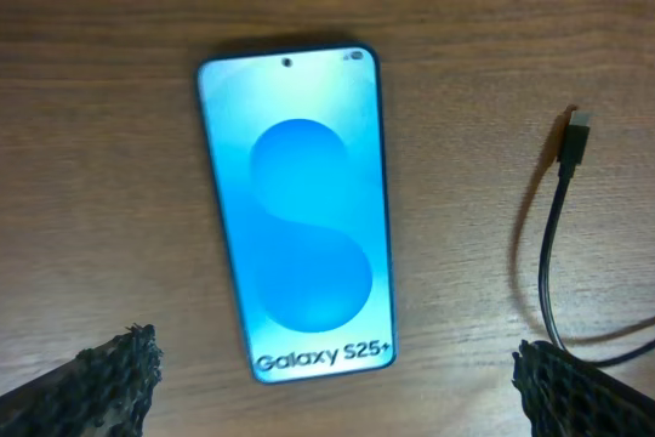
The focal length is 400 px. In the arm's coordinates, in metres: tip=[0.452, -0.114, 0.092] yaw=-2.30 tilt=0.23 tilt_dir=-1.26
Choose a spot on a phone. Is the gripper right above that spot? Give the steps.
Phone: at (312, 219)
Spot straight below the gripper: (318, 241)
Gap right in the picture ≈ -0.003 m
Gap up in the picture ≈ 0.011 m
Picture right, in the arm's axes = (cos(yaw), sin(yaw)) = (cos(-2.30), sin(-2.30)) = (-0.666, -0.746)
Picture up, in the arm's axes = (-sin(yaw), cos(yaw)) = (0.746, -0.666)
Move = gap right × picture right + gap up × picture up = -0.003 × (-0.666, -0.746) + 0.011 × (0.746, -0.666) = (0.010, -0.005) m
New position = tip + move = (0.452, -0.114) + (0.010, -0.005) = (0.462, -0.119) m
Length of the move = √(0.010² + (-0.005)²) = 0.011 m
Lined up (within 0.02 m)? 0.011 < 0.02, so yes
